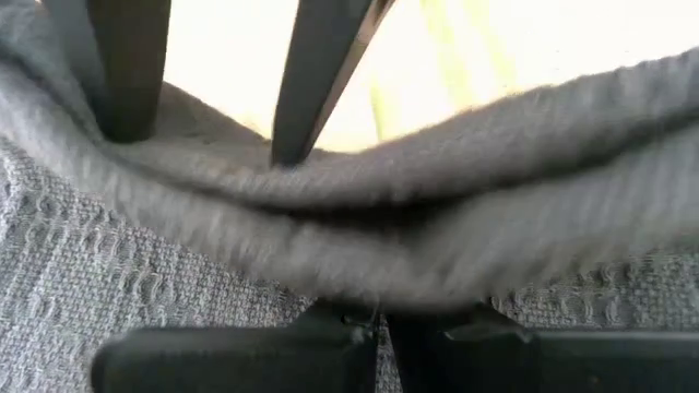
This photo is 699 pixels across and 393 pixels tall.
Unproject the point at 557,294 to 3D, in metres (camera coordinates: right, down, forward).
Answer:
(0.061, 0.028, 0.104)

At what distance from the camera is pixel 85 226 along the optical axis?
0.396 feet

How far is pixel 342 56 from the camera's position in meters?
0.069

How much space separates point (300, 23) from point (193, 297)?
8.8 cm

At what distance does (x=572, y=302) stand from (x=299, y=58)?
101 millimetres

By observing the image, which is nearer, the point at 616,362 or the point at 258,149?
the point at 616,362

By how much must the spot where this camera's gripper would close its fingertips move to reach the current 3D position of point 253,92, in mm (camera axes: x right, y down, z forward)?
(-48, -60, 25)

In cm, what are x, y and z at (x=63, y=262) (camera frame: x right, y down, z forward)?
(-9.6, 2.1, 11.6)

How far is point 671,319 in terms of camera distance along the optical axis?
10.0 centimetres

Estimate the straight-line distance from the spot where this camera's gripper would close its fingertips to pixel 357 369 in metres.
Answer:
0.075

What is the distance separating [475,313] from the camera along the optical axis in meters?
0.064

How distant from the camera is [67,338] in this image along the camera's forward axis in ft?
0.357

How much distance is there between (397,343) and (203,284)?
0.210 ft

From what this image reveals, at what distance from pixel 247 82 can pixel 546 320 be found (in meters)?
0.130

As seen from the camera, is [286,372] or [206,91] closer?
[286,372]

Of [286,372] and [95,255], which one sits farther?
[95,255]

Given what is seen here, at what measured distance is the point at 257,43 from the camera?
14.2 cm

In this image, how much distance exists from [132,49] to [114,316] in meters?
0.081

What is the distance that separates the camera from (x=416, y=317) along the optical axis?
0.233 ft

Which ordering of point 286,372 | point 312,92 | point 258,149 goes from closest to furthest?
point 286,372
point 312,92
point 258,149

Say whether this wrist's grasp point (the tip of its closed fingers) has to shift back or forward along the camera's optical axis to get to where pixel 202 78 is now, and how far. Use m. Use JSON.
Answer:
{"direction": "forward", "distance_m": 0.029}

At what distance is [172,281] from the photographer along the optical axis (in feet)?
0.369

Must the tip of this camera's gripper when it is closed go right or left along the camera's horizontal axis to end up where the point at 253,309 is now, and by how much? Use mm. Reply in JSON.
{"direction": "left", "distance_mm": 41}

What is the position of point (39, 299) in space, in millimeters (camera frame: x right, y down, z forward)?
(-101, 32, 113)

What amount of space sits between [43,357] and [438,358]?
12.1 cm

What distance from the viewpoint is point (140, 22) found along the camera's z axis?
0.079 m

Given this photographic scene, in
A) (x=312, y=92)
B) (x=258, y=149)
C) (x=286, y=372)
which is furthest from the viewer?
(x=258, y=149)
